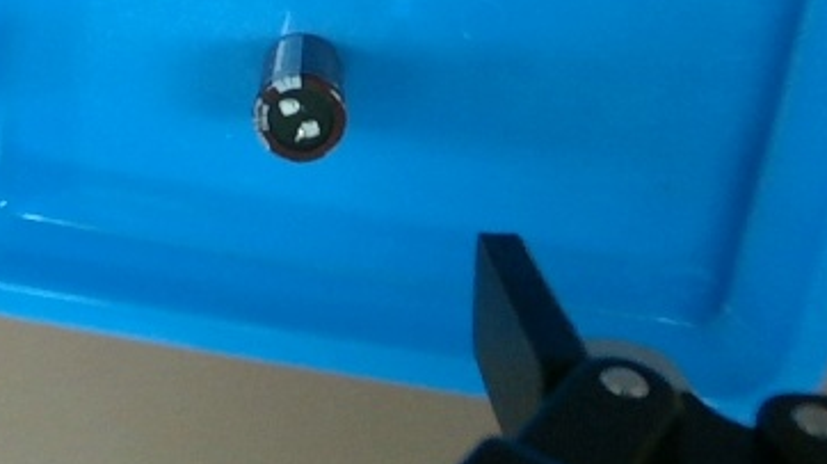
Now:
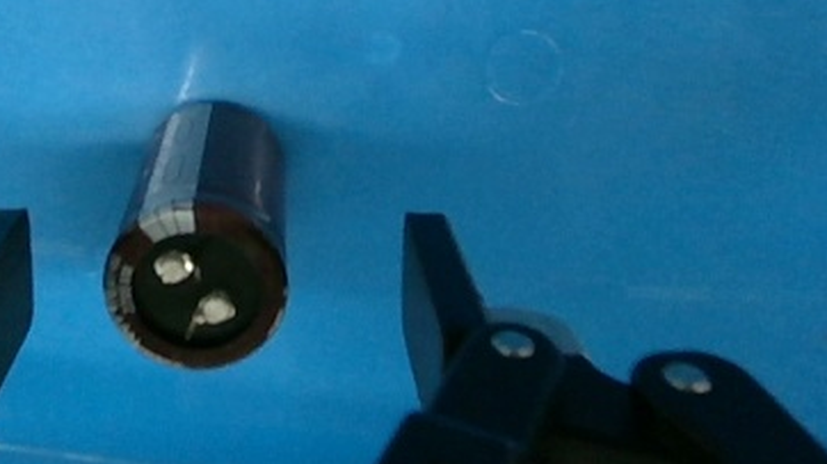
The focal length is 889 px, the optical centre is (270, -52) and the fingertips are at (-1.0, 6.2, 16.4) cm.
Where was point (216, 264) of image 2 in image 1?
[311, 106]
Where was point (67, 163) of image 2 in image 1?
[218, 67]
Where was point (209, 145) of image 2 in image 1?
[304, 51]
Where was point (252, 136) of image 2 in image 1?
[326, 50]
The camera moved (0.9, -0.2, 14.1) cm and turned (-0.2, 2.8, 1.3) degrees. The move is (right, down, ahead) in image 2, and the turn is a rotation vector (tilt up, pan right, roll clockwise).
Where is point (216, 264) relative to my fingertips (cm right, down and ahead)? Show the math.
Match in image 1: (311, 106)
Lens distortion: small
Corrected for the turn = (311, 106) rotated by (0.2, -2.8, -1.3) degrees = (271, 102)
Shift in y = 102 - 264 = -162 px
Pixels from centre = 102 - (-52) = 154 px
Depth = (focal length * move down - pixels from centre * move ahead) / shift = (889 * (-0.2) - 154 * 14.1) / (-162) = (-177.8 - 2171.4) / (-162) = -2349.2 / (-162) = 14.5 cm
Right of the camera = (x - centre x) * depth / focal length = (216 - 270) * 14.5 / 889 = -0.9 cm
Down from the camera = (y - centre y) * depth / focal length = (264 - (-52)) * 14.5 / 889 = 5.2 cm
From the fingertips = (right, down, depth) - fingertips = (-0.9, 5.2, 14.5) - (-1.0, 6.2, 16.4) = (0.1, -1.0, -1.9) cm
Between the fingers? maybe
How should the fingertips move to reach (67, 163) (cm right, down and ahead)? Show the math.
Match in image 1: (218, 67)
Lens distortion: small
Corrected for the turn = (218, 67) rotated by (0.2, -2.8, -1.3) degrees = (177, 66)
Shift in x = 177 - 67 = 110 px
Pixels from centre = 177 - 270 = -93 px
Depth = (focal length * move right - pixels from centre * move ahead) / shift = (889 * 0.9 - (-93) * 14.1) / 110 = (800.1 - (-1311.3)) / 110 = 2111.4 / 110 = 19.2 cm
Right of the camera = (x - centre x) * depth / focal length = (67 - 270) * 19.2 / 889 = -4.4 cm
Down from the camera = (y - centre y) * depth / focal length = (163 - (-52)) * 19.2 / 889 = 4.6 cm
From the fingertips = (right, down, depth) - fingertips = (-4.4, 4.6, 19.2) - (-1.0, 6.2, 16.4) = (-3.4, -1.6, 2.8) cm
Between the fingers? no
